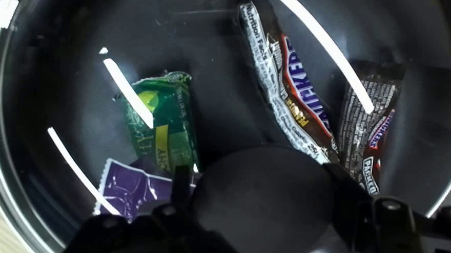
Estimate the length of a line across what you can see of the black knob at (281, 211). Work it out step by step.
Actual span: about 4.9 cm
Endpoints: (215, 162), (318, 239)
Apparent span = sqrt((318 - 215)^2 + (239 - 162)^2) = 129 px
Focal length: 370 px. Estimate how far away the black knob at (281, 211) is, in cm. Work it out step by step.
Depth = focal length * actual span / apparent span = 370 * 4.9 / 129 = 14.1 cm
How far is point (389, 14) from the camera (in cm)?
23.0
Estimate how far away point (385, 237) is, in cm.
9.5
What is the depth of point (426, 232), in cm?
11.5
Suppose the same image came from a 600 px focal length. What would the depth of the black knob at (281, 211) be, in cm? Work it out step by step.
Depth = focal length * actual span / apparent span = 600 * 4.9 / 129 = 22.8 cm
